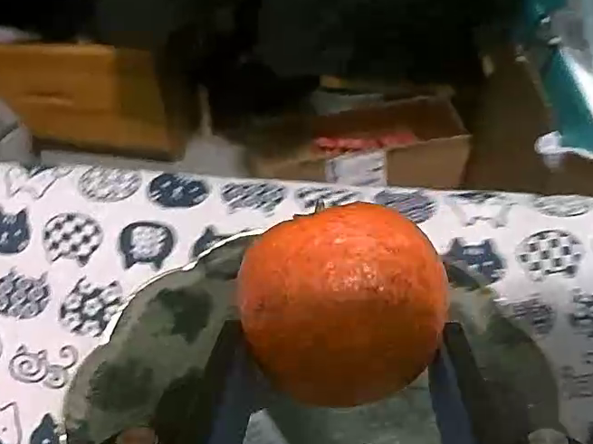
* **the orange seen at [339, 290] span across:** 0.04 meters
